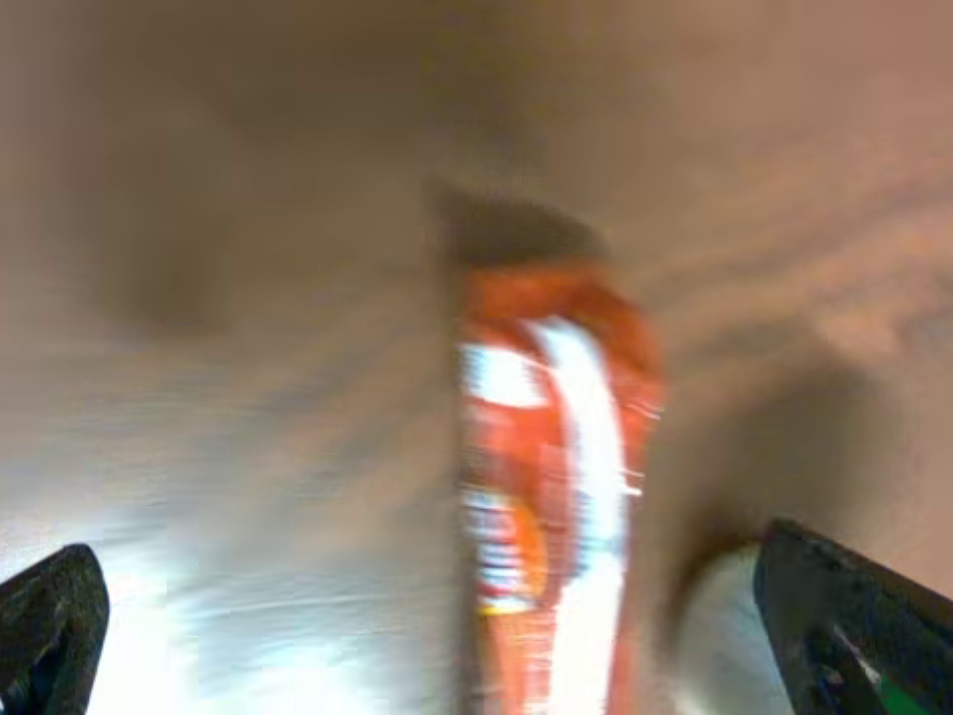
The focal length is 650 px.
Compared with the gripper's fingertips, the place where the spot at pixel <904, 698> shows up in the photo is lower.
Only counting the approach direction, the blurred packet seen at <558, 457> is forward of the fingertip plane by 6.2 centimeters.
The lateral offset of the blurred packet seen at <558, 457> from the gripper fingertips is 3.5 centimeters to the right.
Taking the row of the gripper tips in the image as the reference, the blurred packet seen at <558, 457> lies above it.
